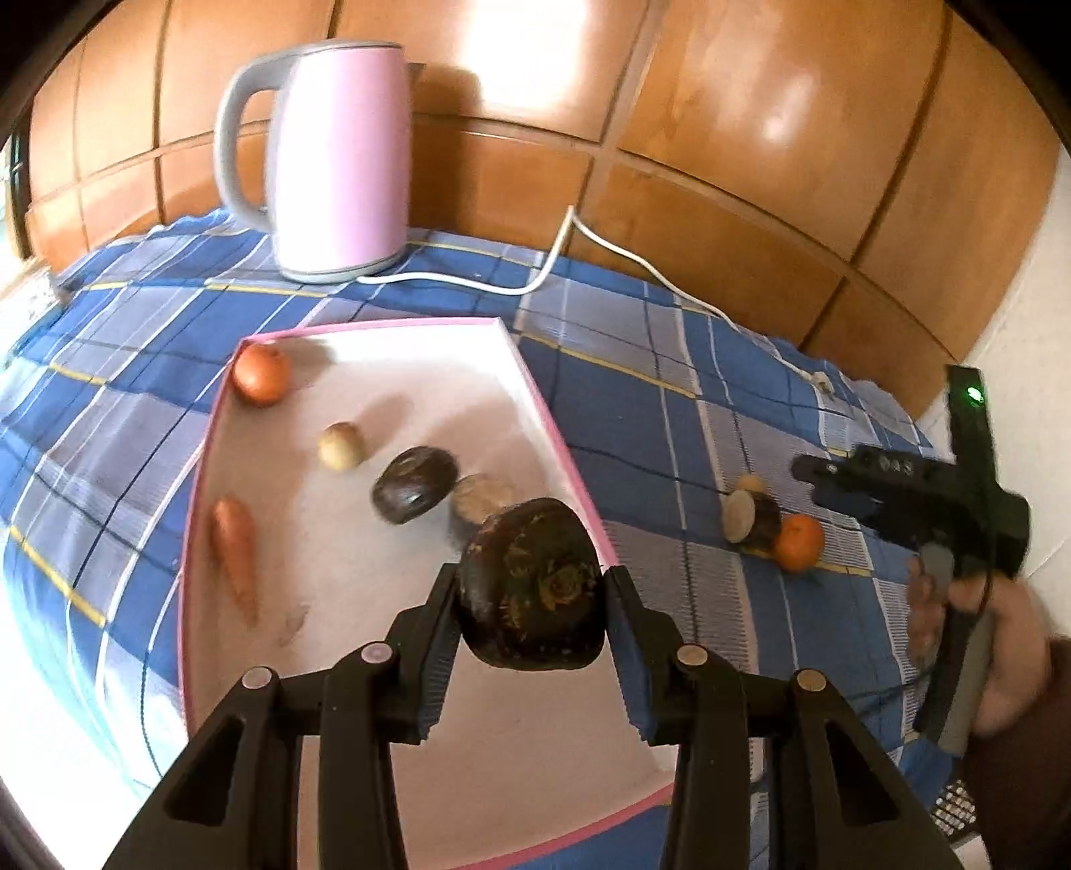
If pixel size alone were used to judge real size, would that method overestimate or underestimate the carrot relative to the tangerine at pixel (798,543)?
[a] overestimate
[b] underestimate
Answer: a
If the orange fruit at pixel (262,373) were pulled directly toward the tangerine at pixel (798,543), would it move to the left or right in the image?
[a] right
[b] left
Answer: a
Would shifting the carrot a little to the right in the picture bring it closer to the dark brown fruit at pixel (530,590) there?
[a] yes
[b] no
Answer: a
The small pale fruit at pixel (343,446) would end up on which side, right or left, if the picture were turned through 360°?
[a] left
[b] right
Answer: a
If the carrot is towed to the left on screen, is it being pulled toward the tangerine at pixel (798,543)?
[a] no
[b] yes
Answer: a
Does a push to the left in the image carry the pink kettle away from or toward the dark brown fruit at pixel (530,590)?
[a] toward
[b] away from
Answer: b
